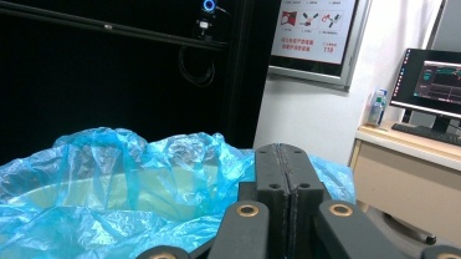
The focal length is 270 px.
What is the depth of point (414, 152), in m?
1.294
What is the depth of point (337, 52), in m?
1.471
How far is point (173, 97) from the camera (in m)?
1.518
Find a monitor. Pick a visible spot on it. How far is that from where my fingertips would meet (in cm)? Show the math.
Where the fingertips would meet: pixel (276, 165), depth ≈ 11.2 cm
Monitor: pixel (454, 85), depth ≈ 148.1 cm
Ahead = object depth - fingertip depth = 148.1 - 11.2 = 136.9 cm
Right of the fingertips ≈ 109.1 cm
Down from the fingertips ≈ -36.0 cm
Total distance = sqrt(ahead^2 + right^2 + down^2) = sqrt(136.9^2 + 109.1^2 + (-36.0)^2) = 178.7 cm
